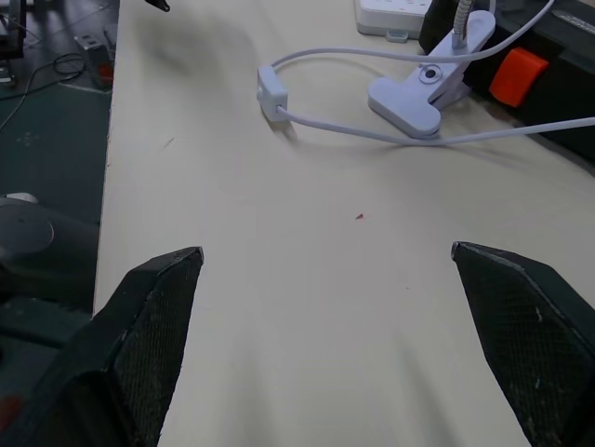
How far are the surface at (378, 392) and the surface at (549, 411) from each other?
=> 0.128 m.
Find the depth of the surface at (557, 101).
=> 0.286 m.
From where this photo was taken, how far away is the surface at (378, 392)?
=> 0.182 m.
